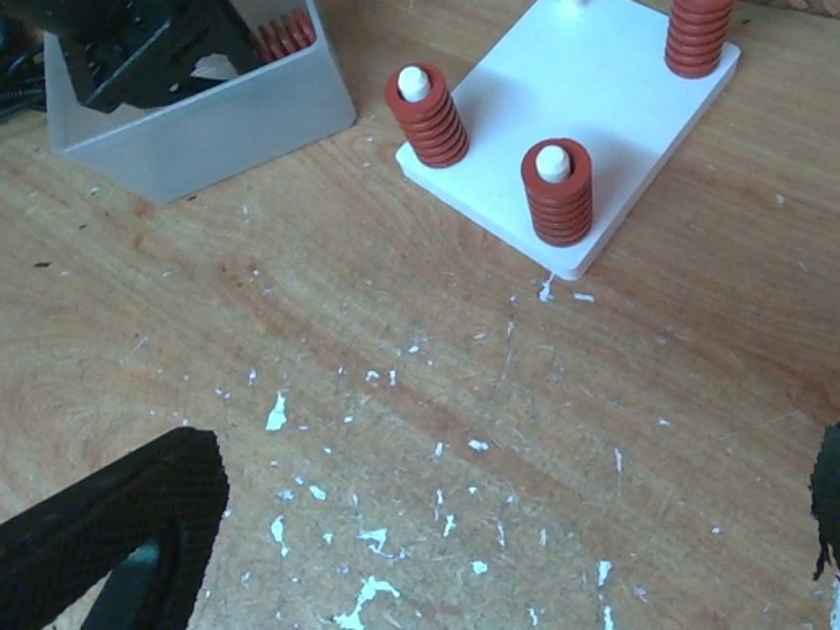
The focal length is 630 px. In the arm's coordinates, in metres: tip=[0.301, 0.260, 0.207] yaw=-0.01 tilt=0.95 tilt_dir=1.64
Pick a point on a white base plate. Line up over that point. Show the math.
White base plate: at (580, 75)
Spot straight below the gripper: (577, 526)
Gap right in the picture ≈ 0.012 m
Gap up in the picture ≈ 0.226 m
Picture right, in the arm's axes = (cos(yaw), sin(yaw)) = (cos(-0.01), sin(-0.01)) = (1.000, -0.010)
Picture up, in the arm's axes = (-sin(yaw), cos(yaw)) = (0.010, 1.000)
Move = gap right * picture right + gap up * picture up = 0.012 * (1.000, -0.010) + 0.226 * (0.010, 1.000) = (0.014, 0.226) m
Goal = tip + move = (0.301, 0.260) + (0.014, 0.226) = (0.315, 0.486) m
Length of the move = sqrt(0.014^2 + 0.226^2) = 0.226 m
Already lined up (within 0.02 m)? 0.226 >= 0.02, so no
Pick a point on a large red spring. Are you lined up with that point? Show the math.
Large red spring: at (700, 21)
Spot straight below the gripper: (577, 526)
Gap right in the picture ≈ 0.070 m
Gap up in the picture ≈ 0.216 m
Picture right, in the arm's axes = (cos(yaw), sin(yaw)) = (cos(-0.01), sin(-0.01)) = (1.000, -0.010)
Picture up, in the arm's axes = (-sin(yaw), cos(yaw)) = (0.010, 1.000)
Move = gap right * picture right + gap up * picture up = 0.070 * (1.000, -0.010) + 0.216 * (0.010, 1.000) = (0.072, 0.215) m
Goal = tip + move = (0.301, 0.260) + (0.072, 0.215) = (0.373, 0.475) m
Length of the move = sqrt(0.072^2 + 0.215^2) = 0.227 m
Lined up (within 0.02 m)? 0.227 >= 0.02, so no
